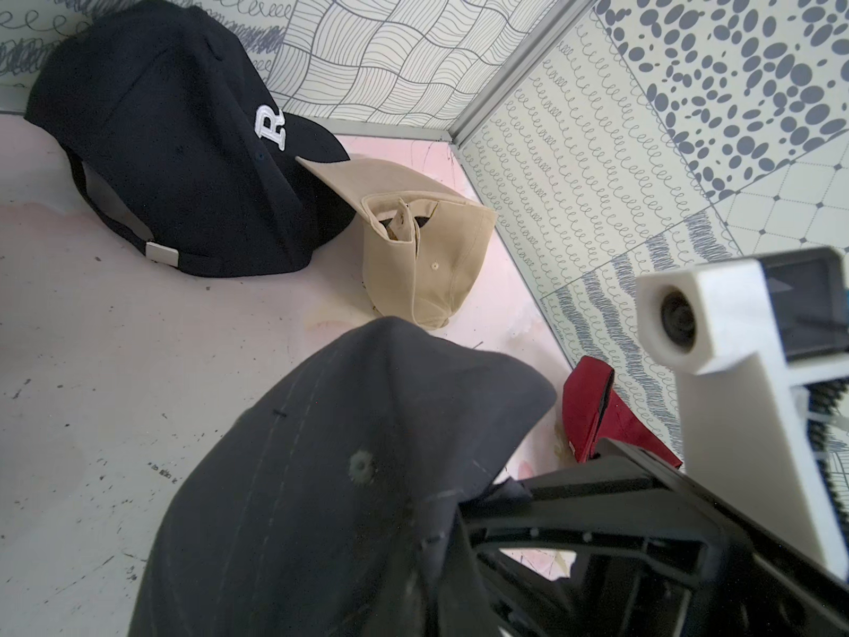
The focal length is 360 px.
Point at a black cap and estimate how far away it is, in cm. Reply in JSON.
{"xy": [153, 100], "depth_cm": 21.9}
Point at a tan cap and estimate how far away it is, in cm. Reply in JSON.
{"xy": [432, 248], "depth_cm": 42.2}
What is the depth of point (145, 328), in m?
0.246
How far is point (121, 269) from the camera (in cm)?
25.1
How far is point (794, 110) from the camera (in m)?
0.428
